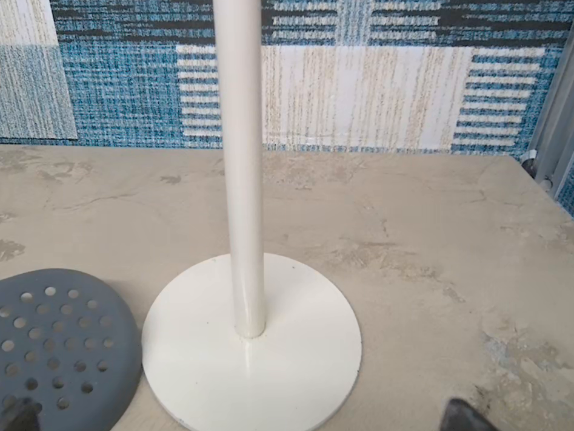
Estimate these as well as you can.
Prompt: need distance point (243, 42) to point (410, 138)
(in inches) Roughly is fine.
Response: 15

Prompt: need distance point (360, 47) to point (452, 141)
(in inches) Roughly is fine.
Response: 6

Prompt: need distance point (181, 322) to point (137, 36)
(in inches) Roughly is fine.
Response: 13

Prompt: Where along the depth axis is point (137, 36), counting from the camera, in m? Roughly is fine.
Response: 0.45

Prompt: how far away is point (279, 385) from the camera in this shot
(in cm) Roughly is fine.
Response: 24

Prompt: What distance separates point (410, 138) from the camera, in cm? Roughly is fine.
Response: 51

